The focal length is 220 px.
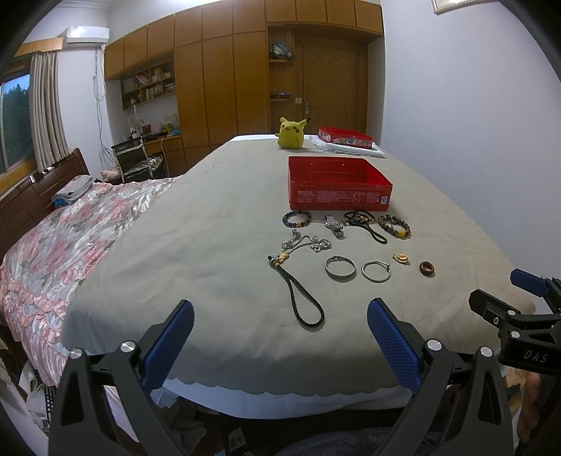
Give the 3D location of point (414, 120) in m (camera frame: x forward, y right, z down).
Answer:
(1.440, 1.193, -1.054)

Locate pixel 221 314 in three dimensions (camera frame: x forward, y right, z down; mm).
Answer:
(268, -80, 102)

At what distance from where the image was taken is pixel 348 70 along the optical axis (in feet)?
7.22

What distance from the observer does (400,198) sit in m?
0.56

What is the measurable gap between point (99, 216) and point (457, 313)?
1.98 metres

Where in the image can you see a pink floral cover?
[70, 245]

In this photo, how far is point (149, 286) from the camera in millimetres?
302

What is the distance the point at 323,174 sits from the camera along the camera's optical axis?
25.93 inches

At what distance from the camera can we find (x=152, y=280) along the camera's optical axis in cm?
31.4

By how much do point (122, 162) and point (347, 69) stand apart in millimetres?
3212

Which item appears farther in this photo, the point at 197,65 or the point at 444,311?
the point at 197,65

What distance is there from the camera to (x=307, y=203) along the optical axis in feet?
1.58

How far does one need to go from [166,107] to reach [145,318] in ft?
11.27

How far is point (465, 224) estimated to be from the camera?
1.460 feet

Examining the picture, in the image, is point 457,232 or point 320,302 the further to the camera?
point 457,232

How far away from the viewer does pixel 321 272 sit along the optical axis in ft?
1.07

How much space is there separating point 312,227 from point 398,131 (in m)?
2.07

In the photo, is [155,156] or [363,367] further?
[155,156]
